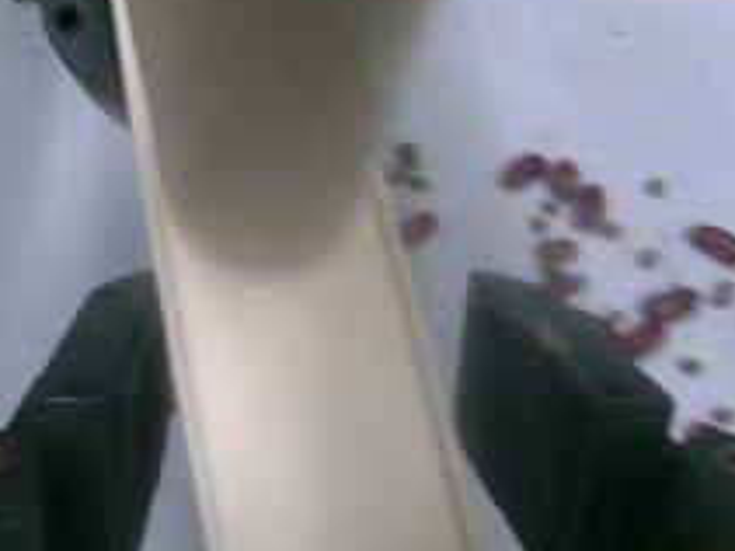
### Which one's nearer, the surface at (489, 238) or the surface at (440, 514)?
surface at (440, 514)

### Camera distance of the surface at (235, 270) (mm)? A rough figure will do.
86

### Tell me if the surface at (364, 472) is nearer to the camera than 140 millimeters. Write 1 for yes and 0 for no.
1

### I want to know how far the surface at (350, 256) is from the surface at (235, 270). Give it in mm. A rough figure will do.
13

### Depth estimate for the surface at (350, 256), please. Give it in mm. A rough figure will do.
89

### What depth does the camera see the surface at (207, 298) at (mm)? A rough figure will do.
84

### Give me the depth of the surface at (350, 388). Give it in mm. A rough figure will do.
83

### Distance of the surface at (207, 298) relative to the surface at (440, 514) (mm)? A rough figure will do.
34

